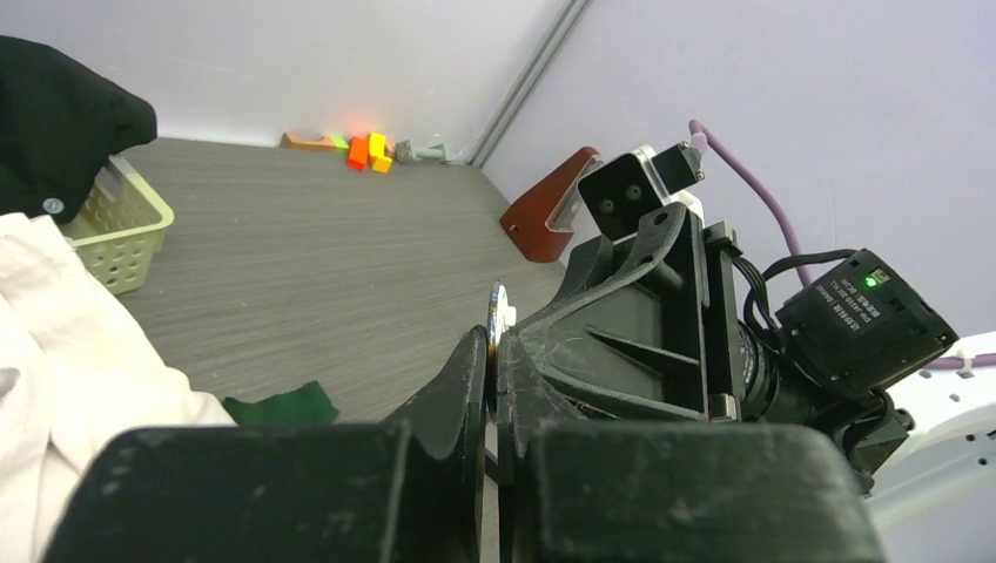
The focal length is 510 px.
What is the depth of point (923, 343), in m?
0.220
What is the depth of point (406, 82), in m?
0.797
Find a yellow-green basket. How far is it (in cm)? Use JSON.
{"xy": [126, 241], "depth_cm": 38.3}
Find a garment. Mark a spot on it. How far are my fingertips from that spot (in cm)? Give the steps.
Where the fingertips would meet: at (486, 345), depth ≈ 14.9 cm
Garment: at (74, 120), depth ≈ 38.9 cm
Ahead = object depth - fingertip depth = 38.9 - 14.9 = 24.0 cm
Right of the fingertips ≈ -32.5 cm
Down from the fingertips ≈ -14.4 cm
Distance = √(ahead² + right² + down²) = √(24.0² + (-32.5)² + (-14.4)²) = 42.9 cm
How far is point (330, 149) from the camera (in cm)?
77.3
